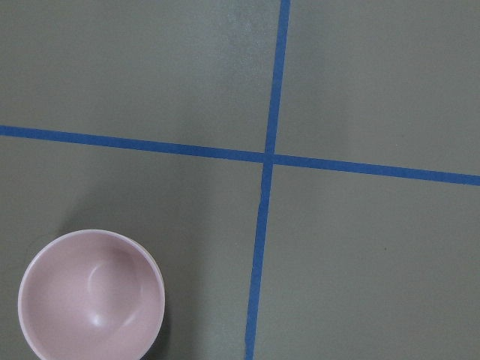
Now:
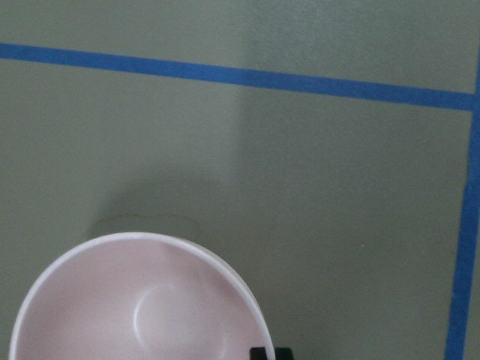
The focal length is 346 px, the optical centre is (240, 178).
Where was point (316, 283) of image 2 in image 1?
[176, 263]
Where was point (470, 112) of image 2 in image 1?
[261, 163]
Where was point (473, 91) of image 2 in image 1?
[263, 151]
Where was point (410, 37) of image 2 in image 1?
[229, 120]
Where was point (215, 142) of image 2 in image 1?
[115, 180]
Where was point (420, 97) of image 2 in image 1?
[234, 154]
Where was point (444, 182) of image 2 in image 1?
[247, 203]
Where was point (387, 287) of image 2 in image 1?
[216, 264]
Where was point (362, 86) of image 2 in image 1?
[202, 147]
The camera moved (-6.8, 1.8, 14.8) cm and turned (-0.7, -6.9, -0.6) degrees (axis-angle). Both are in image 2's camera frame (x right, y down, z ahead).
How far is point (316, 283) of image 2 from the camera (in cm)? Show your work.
Match in image 1: (176, 263)
Lens distortion: small
With the camera's turn undone = (176, 263) rotated by (0.7, 6.9, 0.6) degrees = (218, 257)
Shift in x = 218 - 316 = -98 px
Pixels from centre = 218 - 240 = -22 px
Depth = (focal length * move right - pixels from centre * move ahead) / shift = (346 * (-6.8) - (-22) * 14.8) / (-98) = (-2352.8 - (-325.6)) / (-98) = -2027.2 / (-98) = 20.7 cm
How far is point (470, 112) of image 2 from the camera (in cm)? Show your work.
Match in image 1: (261, 163)
Lens distortion: small
With the camera's turn undone = (261, 163) rotated by (0.7, 6.9, 0.6) degrees = (304, 159)
Shift in x = 304 - 470 = -166 px
Pixels from centre = 304 - 240 = 64 px
Depth = (focal length * move right - pixels from centre * move ahead) / shift = (346 * (-6.8) - 64 * 14.8) / (-166) = (-2352.8 - 947.2) / (-166) = -3300 / (-166) = 19.9 cm
